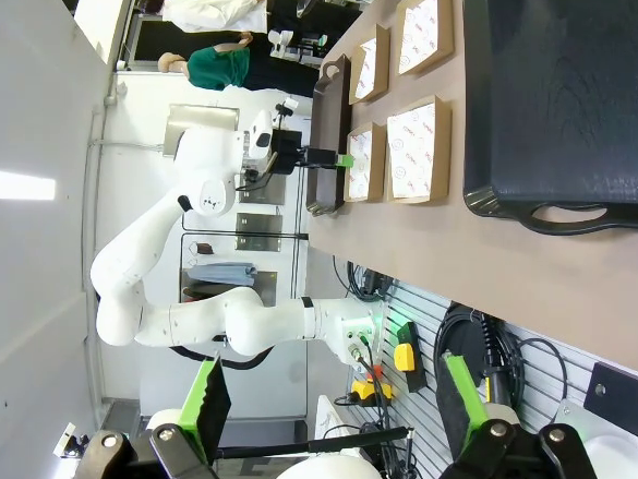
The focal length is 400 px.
**Question:** whats closer to the camera point (426, 414) or point (289, 79)
**Answer:** Point (426, 414) is in front.

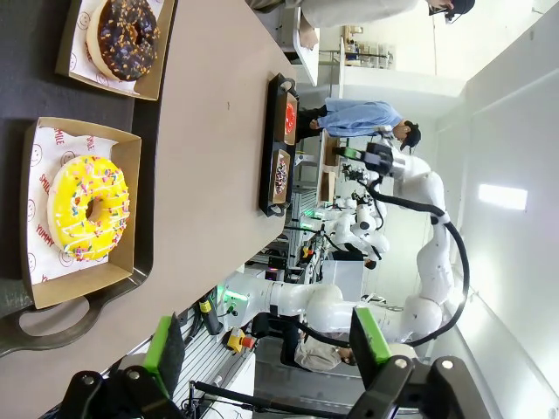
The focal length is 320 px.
**Question:** whats closer to the camera point (458, 167) or point (173, 194)
**Answer:** Point (173, 194) is in front.

